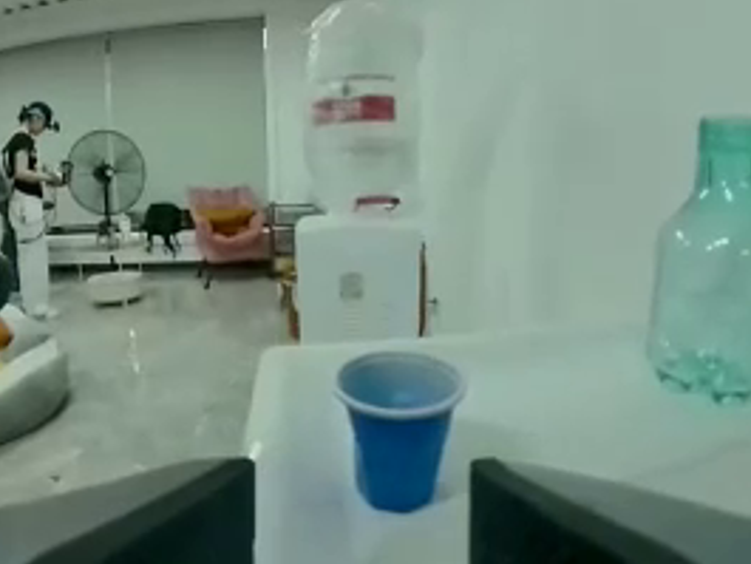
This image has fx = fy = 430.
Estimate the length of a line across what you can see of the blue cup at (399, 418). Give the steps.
Real size ≈ 9.3 cm
Opposite edges: (399, 352), (399, 511)
Size in pixels = 511 − 352 = 159 px
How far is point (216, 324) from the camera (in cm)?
277.8
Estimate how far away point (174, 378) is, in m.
2.006
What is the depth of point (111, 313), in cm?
295.6
